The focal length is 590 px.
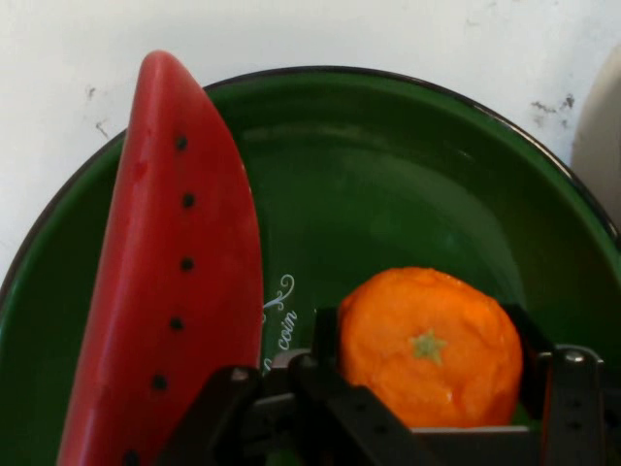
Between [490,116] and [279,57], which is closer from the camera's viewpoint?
[490,116]

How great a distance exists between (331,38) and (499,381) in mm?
172

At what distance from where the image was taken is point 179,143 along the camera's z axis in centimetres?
16.4

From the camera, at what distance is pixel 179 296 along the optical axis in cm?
16.2

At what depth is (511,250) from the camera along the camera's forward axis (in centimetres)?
21.4

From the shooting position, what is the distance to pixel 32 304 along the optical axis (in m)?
0.212

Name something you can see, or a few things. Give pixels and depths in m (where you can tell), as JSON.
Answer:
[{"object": "green plate", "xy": [387, 175], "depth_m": 0.230}, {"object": "orange", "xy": [427, 346]}, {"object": "red watermelon slice", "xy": [175, 292], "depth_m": 0.160}]

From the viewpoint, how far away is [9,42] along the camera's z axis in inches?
10.88

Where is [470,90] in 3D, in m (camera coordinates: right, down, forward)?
(0.066, -0.059, 0.245)

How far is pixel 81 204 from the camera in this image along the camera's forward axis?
22.0cm

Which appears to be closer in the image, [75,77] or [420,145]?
[420,145]

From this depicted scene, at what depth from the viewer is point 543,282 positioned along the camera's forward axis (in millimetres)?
208

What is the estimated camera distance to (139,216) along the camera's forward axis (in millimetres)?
146

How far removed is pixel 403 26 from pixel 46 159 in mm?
165

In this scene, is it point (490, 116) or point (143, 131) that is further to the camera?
point (490, 116)

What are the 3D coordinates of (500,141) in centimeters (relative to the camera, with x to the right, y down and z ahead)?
(6.6, -3.2, 20.6)

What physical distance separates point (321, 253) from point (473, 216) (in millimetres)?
59

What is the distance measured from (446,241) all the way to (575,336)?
0.055 metres
